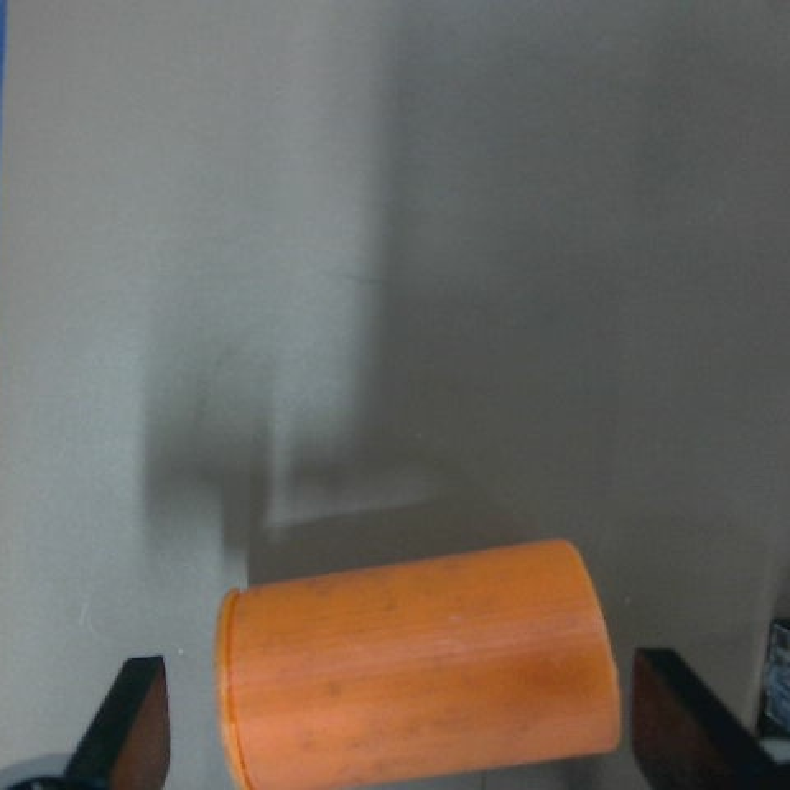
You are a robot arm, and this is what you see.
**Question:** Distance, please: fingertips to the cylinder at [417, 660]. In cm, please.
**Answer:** It's 0.6 centimeters.

